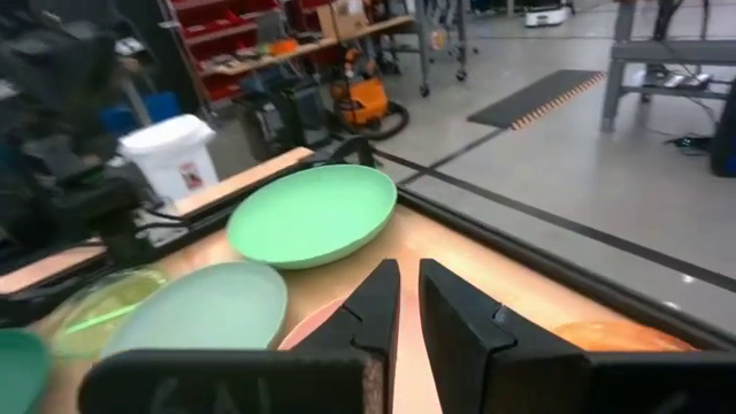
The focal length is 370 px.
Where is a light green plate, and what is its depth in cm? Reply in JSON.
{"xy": [317, 213], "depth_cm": 56.6}
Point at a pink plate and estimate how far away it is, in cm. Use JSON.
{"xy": [415, 392], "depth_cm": 31.0}
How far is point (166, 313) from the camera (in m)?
0.425
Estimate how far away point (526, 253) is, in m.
0.413
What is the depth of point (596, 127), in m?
2.601
